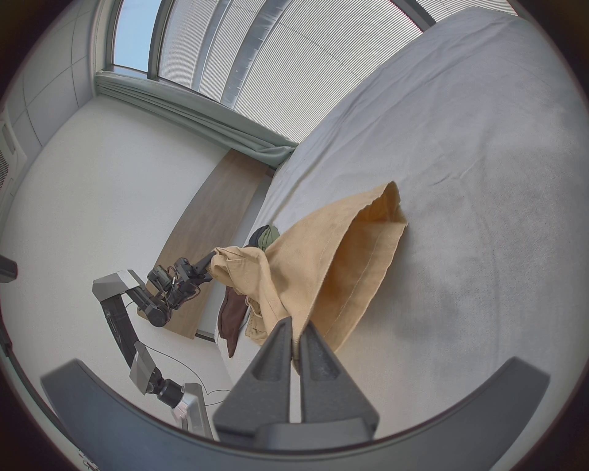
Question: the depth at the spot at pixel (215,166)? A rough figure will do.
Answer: about 121 centimeters

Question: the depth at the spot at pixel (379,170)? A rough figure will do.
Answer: about 26 centimeters

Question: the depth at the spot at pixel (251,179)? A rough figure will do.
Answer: about 128 centimeters

